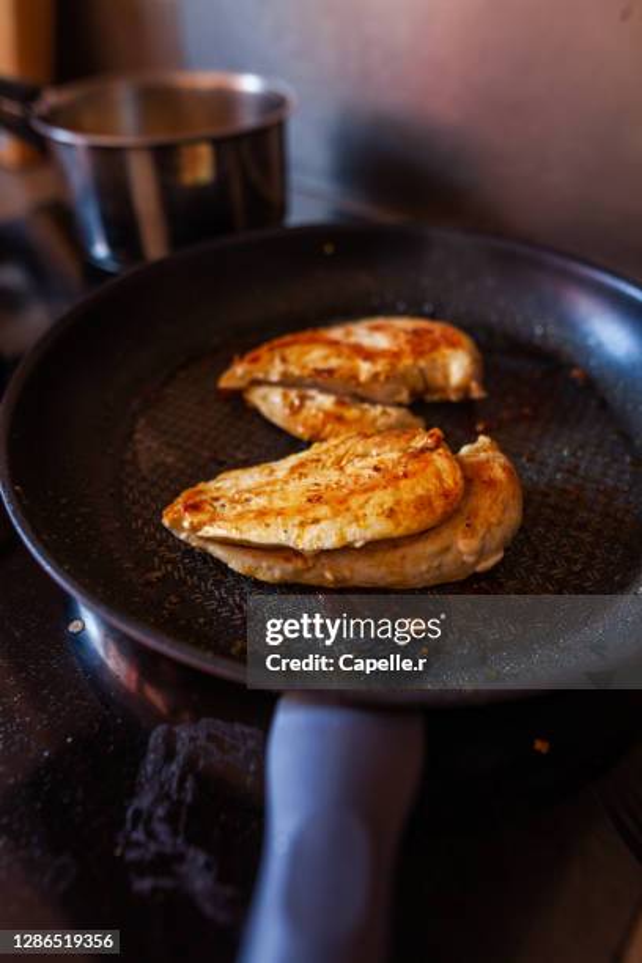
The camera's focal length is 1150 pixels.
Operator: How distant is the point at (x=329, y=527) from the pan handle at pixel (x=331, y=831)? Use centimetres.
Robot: 12.0 centimeters.
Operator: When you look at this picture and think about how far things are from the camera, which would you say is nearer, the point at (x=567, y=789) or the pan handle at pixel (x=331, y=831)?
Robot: The pan handle at pixel (x=331, y=831).
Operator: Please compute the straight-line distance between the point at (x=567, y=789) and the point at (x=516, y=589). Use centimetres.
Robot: 7.9 centimeters.
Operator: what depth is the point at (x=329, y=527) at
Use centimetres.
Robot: 43.4 centimeters.
